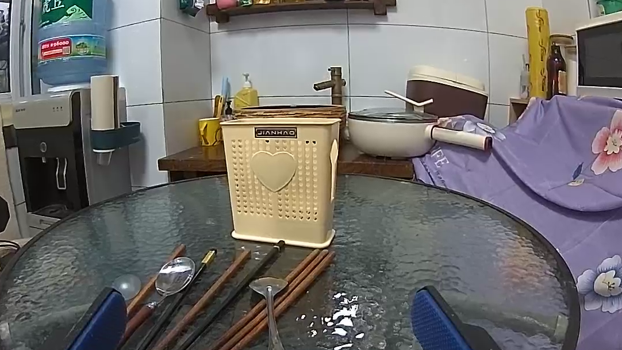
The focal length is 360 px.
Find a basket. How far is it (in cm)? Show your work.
Position in the image: (281, 164)
Edges: (278, 240), (281, 117)
Size in the image = sqrt((281 - 278)^2 + (240 - 117)^2) = 123 px
Physical size: about 15.5 cm
Depth = focal length * physical size / size in the image = 360 * 15.5 / 123 = 45.4 cm
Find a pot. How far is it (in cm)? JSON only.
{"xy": [383, 133], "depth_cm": 93.4}
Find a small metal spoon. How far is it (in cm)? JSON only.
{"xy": [265, 286], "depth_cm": 33.1}
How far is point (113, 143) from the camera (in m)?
1.003
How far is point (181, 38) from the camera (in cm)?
120.9
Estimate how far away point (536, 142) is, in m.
0.813
